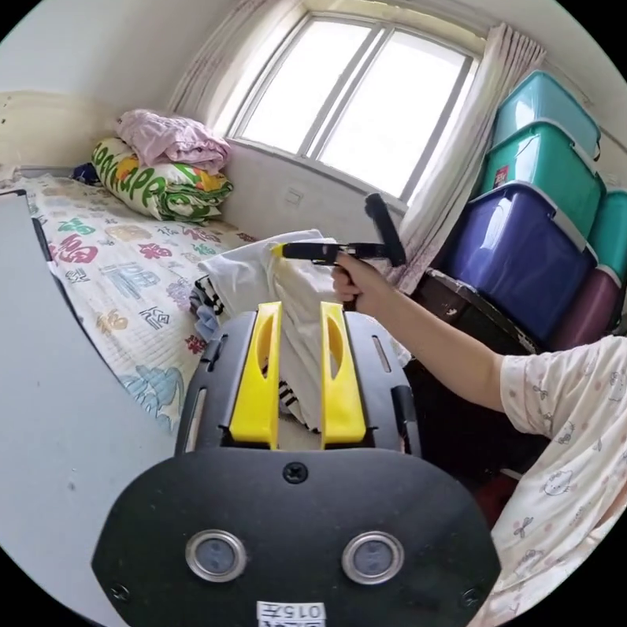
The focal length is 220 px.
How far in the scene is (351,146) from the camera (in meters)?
1.556

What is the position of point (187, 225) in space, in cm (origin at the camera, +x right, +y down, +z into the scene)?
(-89.3, -61.9, 134.0)

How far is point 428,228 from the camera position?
3.742 feet

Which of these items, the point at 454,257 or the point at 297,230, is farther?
the point at 297,230

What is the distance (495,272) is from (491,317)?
172 millimetres

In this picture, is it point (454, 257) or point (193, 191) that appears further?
point (193, 191)

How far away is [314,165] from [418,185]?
0.866m

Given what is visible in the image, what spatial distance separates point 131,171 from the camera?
976 millimetres

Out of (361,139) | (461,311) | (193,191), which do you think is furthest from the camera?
(361,139)

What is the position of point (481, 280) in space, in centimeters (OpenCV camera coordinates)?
(64.6, -11.4, 70.4)

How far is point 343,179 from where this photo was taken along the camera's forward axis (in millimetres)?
1423

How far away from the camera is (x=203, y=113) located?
1336mm

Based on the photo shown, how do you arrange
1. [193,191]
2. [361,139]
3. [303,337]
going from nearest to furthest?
[303,337] < [193,191] < [361,139]

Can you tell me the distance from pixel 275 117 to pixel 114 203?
1.674 m

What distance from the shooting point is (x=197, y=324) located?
1.868 feet

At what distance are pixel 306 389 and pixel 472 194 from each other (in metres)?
1.399

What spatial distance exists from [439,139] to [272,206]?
1552 mm

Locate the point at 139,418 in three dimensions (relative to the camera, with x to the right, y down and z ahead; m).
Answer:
(-0.316, 0.201, 0.305)

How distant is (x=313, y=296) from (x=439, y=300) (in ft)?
1.974

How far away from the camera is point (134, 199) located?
1.013m

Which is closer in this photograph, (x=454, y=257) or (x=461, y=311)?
(x=461, y=311)

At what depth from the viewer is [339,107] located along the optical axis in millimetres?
1413

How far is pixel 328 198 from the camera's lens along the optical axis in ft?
4.875
